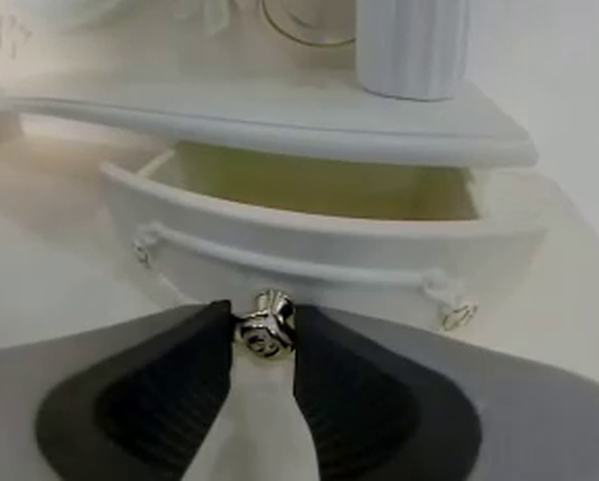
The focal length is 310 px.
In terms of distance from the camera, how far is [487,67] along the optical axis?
0.20 m

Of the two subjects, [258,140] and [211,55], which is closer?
[258,140]

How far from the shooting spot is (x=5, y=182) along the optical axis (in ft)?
0.83

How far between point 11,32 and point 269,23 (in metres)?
0.39

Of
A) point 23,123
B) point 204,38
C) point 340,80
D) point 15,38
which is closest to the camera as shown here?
point 340,80

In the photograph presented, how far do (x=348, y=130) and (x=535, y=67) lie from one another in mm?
202

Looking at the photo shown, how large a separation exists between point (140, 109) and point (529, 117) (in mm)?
284

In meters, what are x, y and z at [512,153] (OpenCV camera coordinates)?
(0.083, -0.029, 0.108)

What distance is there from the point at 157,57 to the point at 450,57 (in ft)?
0.82

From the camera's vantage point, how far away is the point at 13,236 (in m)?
0.20

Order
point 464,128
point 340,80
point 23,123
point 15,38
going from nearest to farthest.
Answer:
1. point 464,128
2. point 340,80
3. point 15,38
4. point 23,123

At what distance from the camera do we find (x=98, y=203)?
0.769ft

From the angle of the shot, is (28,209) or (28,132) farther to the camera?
(28,132)

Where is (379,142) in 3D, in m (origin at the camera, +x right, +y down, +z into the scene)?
(0.030, -0.035, 0.111)

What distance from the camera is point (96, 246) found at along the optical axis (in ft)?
0.65

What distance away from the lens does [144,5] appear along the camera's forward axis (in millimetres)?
206

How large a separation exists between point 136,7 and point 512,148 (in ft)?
1.00

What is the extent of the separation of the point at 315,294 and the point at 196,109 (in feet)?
0.33

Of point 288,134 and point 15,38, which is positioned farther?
point 15,38

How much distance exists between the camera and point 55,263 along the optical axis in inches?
7.23

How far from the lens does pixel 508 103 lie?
214mm

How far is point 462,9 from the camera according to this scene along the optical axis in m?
0.11

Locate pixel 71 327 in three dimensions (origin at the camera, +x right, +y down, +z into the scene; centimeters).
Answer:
(-12.6, 5.6, 15.6)
